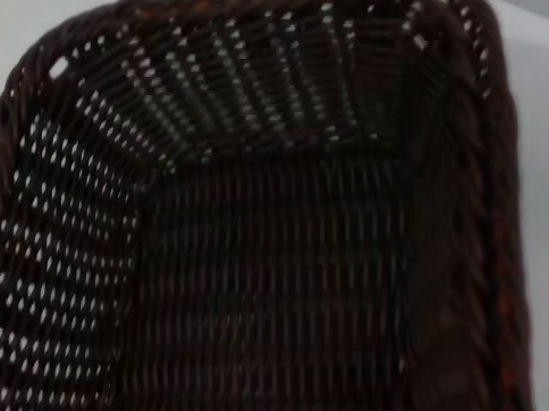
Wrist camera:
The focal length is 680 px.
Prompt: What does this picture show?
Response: It shows a close view into an empty dark brown woven basket on a pale surface.

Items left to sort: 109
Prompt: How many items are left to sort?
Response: 109 items

Prompt: Find the distance between the surface at x=341, y=246 and the camera. Spell it out.
Response: Thirty-three centimetres

Prompt: I need to know: is the basket at pixel x=265, y=289 over 20 centimetres from the camera?
Response: Yes

Prompt: The surface at x=220, y=234 to the basket at pixel x=265, y=289, how far? Spell it out.
Response: Four centimetres

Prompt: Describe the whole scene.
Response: A dark brown wicker-style basket fills most of the view, seen from above with its woven bottom and sides visible. Light shows through small gaps in the weave, and nothing can be seen inside. A pale grey or white surface is visible around its edges, and the image is somewhat dark and blurry.

Prompt: Check whether the distance from the camera to the surface at x=389, y=216 exceeds 20 centimetres.
Response: Yes

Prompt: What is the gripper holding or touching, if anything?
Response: No gripper is visible, and nothing is seen being held.

